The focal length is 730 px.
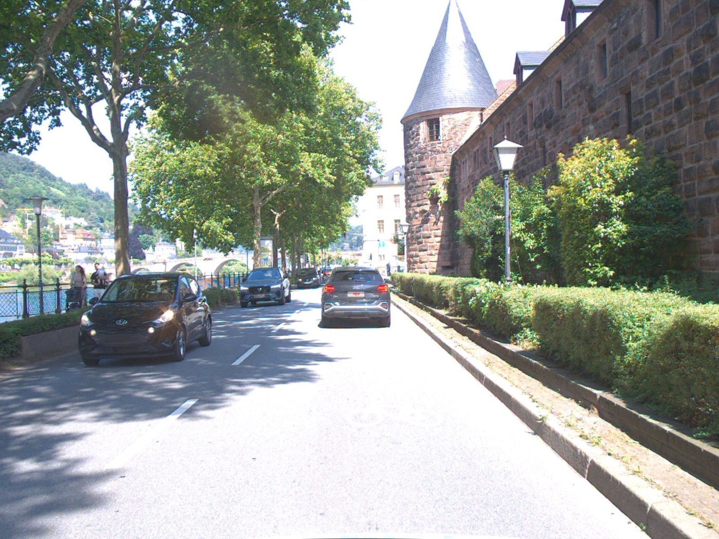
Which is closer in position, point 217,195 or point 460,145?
point 460,145

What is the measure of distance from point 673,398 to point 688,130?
536 inches

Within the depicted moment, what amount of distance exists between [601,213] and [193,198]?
35.7 metres

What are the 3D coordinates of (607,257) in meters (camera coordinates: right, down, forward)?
(6.32, -0.30, 18.51)

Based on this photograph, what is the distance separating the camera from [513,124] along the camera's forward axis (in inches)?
1347

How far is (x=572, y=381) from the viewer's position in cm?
758

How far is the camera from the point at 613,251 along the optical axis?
18133 mm

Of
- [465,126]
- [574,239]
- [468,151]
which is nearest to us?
[574,239]

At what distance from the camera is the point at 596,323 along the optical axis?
23.6 feet

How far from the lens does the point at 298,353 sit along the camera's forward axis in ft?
42.6

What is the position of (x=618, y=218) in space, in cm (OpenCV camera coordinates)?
(640, -122, 1796)

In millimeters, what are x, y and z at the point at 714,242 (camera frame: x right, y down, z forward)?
(8052, -579, 16449)

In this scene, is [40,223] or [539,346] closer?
[539,346]

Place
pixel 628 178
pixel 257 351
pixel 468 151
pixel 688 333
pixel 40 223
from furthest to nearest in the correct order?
pixel 468 151, pixel 40 223, pixel 628 178, pixel 257 351, pixel 688 333

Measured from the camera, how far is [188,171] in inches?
1911

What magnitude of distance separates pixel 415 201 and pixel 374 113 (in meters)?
7.45

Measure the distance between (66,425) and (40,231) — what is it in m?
16.9

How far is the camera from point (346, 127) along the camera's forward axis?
56.9m

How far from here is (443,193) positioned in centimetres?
5081

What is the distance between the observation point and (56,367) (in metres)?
12.3

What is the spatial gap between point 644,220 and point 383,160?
128ft

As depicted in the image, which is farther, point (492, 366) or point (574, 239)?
point (574, 239)

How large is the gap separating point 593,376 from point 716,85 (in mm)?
11335
